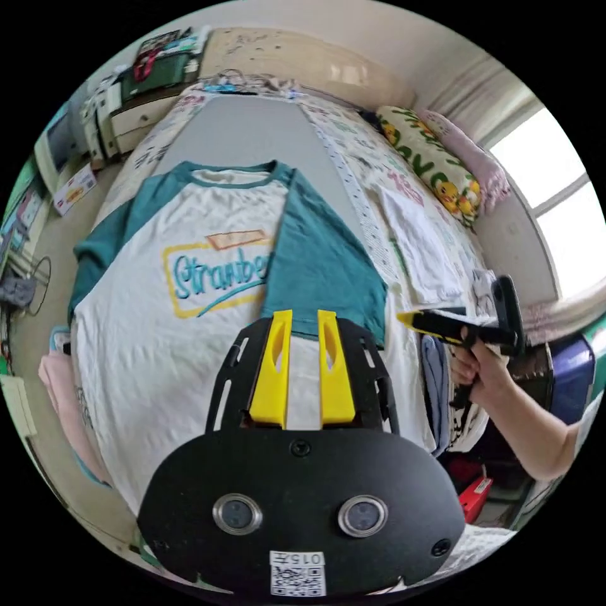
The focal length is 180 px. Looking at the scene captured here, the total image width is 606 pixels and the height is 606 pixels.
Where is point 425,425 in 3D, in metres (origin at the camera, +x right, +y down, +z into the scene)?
(0.303, 0.289, 0.322)

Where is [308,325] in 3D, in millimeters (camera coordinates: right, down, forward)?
(7, 26, 284)

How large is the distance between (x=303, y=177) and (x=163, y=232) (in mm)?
350

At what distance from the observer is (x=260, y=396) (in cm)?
6.8

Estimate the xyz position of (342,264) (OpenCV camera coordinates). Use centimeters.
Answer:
(7.6, -8.9, 34.4)

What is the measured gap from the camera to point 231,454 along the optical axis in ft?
0.14

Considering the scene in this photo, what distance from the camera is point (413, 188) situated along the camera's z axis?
701mm

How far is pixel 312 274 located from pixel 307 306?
6.3cm

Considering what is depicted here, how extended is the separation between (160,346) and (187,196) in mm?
296

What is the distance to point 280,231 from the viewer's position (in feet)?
1.05

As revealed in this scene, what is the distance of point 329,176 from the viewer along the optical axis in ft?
1.44

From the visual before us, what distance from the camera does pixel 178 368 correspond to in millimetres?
205

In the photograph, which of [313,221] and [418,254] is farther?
[418,254]

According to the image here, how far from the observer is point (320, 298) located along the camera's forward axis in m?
0.31

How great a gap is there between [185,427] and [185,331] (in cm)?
14.1

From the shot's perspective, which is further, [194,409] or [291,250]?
[291,250]

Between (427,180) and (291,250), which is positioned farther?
(427,180)

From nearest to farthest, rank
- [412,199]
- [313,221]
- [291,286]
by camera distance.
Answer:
1. [291,286]
2. [313,221]
3. [412,199]

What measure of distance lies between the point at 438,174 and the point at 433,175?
1.51 inches

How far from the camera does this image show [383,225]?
1.538 feet

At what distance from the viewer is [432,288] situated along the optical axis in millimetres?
453

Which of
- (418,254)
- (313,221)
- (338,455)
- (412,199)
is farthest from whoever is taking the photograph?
(412,199)

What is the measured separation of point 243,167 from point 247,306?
14.07 inches
